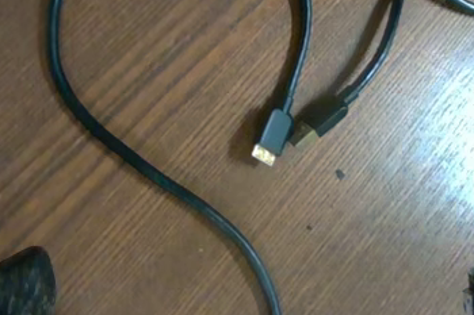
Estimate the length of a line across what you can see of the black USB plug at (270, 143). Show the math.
Real size ~ 2.6 cm
Edge pixels: (262, 161), (286, 113)
Size in pixels = sqrt((286 - 262)**2 + (161 - 113)**2) = 54 px
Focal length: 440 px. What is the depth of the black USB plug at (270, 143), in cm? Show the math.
Distance from the camera = focal length * real size / size in pixels = 440 * 2.6 / 54 = 21.2 cm
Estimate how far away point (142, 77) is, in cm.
21.3
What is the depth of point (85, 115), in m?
0.204
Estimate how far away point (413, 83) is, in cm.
23.6
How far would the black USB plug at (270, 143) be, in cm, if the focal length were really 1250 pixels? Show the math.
Distance from the camera = focal length * real size / size in pixels = 1250 * 2.6 / 54 = 60.2 cm
